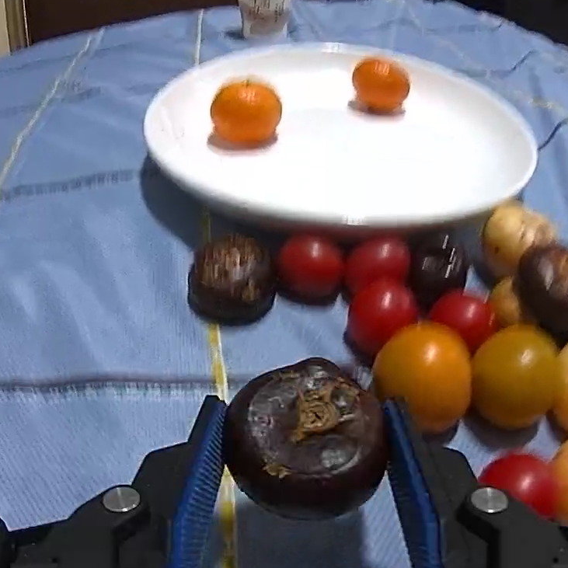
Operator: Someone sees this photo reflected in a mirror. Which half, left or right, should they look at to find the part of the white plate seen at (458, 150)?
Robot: Left.
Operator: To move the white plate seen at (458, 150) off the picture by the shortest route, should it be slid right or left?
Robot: Right.
